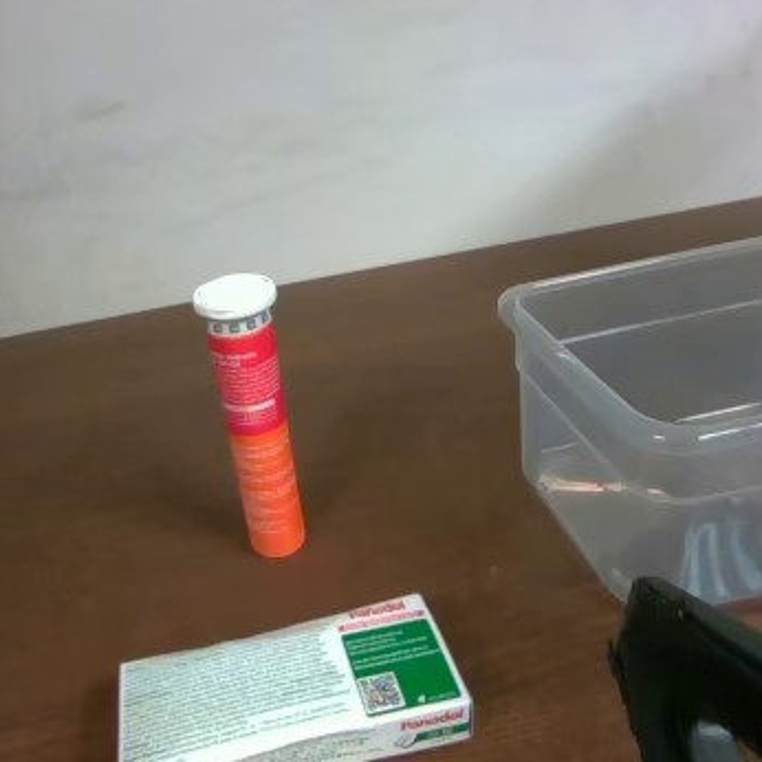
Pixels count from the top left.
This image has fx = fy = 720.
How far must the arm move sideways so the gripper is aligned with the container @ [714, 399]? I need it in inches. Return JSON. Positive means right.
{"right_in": 9.4}
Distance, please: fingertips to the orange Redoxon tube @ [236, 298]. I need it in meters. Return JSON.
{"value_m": 0.201}
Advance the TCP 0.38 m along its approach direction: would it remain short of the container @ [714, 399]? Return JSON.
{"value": false}
